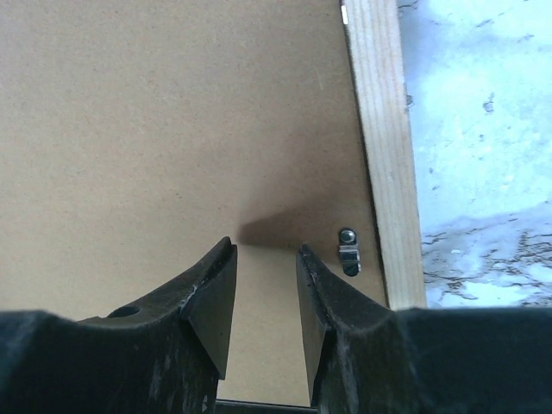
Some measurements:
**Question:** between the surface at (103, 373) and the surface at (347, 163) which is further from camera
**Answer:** surface at (347, 163)

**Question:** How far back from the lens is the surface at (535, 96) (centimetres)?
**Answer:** 11.3

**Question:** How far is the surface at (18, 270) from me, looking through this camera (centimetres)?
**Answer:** 21.1

